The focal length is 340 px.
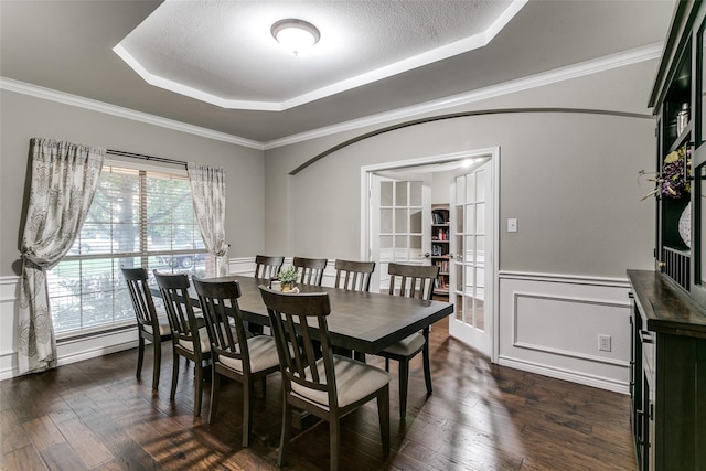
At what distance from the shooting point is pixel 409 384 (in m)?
2.71

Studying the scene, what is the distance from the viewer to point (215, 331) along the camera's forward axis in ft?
6.95

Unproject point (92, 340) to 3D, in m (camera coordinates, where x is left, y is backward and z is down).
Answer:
(2.58, -3.35, 1.04)

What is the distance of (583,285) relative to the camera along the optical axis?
271 centimetres

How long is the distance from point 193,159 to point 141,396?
107 inches

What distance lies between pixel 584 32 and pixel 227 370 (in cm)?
315

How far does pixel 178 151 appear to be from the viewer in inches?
158

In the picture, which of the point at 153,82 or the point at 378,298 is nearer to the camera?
the point at 378,298

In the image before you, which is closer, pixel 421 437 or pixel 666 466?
pixel 666 466

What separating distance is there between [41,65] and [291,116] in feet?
6.85

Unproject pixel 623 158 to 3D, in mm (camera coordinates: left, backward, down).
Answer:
(-2038, -2549, -581)

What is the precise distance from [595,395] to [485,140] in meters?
2.24

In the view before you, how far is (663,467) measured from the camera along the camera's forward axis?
1013 millimetres

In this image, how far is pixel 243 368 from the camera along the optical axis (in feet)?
6.48

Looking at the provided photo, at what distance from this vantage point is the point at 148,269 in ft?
12.5

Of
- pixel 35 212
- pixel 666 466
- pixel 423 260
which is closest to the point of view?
pixel 666 466

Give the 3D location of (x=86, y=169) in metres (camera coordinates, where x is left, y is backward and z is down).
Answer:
(2.54, -3.23, -0.63)

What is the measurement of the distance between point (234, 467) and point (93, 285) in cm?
268

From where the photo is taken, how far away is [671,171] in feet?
5.23

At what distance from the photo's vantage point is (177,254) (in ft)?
13.2

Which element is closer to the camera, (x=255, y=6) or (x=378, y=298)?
(x=255, y=6)

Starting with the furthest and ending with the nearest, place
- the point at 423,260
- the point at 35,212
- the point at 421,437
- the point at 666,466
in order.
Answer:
1. the point at 423,260
2. the point at 35,212
3. the point at 421,437
4. the point at 666,466

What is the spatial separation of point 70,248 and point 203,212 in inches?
52.8
